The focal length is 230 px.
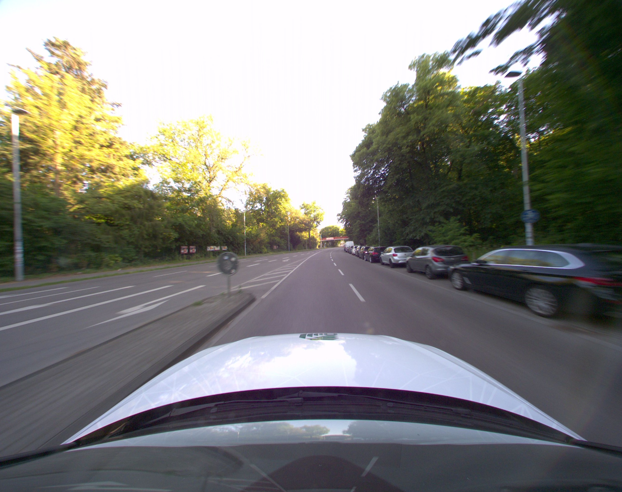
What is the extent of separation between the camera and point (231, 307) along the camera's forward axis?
5620mm

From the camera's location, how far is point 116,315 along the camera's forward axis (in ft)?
18.2

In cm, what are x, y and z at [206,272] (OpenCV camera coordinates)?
(-709, 180, 1518)

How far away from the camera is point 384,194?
2151 cm

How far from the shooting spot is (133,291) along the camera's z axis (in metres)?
8.84

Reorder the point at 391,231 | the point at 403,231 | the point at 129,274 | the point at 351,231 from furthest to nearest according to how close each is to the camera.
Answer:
1. the point at 351,231
2. the point at 391,231
3. the point at 403,231
4. the point at 129,274

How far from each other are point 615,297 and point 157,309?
31.4 feet

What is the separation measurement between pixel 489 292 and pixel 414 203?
16.2 meters

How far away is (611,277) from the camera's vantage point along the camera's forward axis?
3955 mm

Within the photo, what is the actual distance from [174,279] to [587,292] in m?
14.4

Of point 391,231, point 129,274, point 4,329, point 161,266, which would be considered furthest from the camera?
point 391,231

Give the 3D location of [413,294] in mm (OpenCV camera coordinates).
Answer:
(3057, 1537, 7269)

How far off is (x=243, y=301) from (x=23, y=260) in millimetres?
14317

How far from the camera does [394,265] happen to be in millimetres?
15534

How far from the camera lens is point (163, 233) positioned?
21599 mm

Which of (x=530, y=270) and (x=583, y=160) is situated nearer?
(x=530, y=270)

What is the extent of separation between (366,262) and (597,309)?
17.5m

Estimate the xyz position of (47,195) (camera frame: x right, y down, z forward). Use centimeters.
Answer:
(-1609, -290, 1396)

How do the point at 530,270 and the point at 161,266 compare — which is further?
the point at 161,266

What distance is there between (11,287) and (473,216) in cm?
3594

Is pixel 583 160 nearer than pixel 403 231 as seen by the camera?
Yes

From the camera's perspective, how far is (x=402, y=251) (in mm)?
15335

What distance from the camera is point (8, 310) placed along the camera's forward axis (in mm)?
6407
